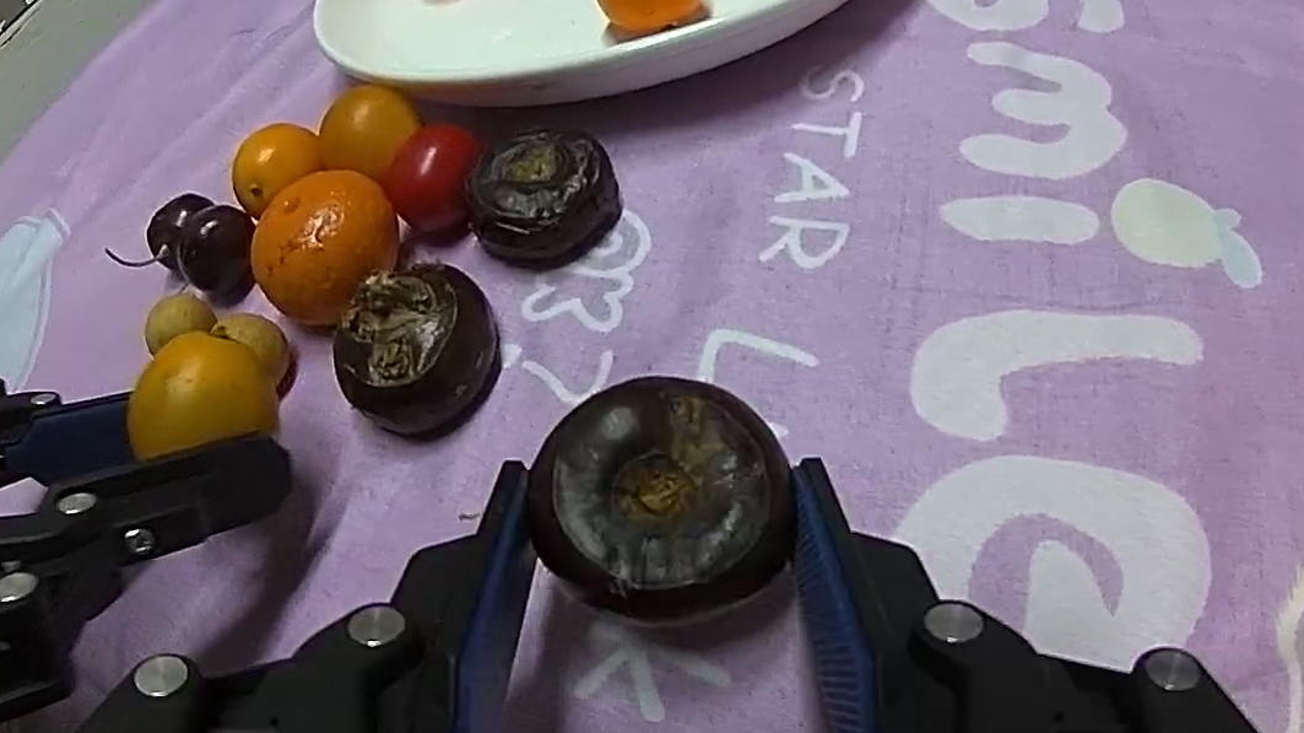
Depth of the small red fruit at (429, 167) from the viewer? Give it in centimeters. 20.2
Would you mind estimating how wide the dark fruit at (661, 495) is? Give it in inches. 1.6
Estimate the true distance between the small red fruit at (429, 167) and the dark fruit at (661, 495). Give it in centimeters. 13.1
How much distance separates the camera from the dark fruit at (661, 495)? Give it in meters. 0.108
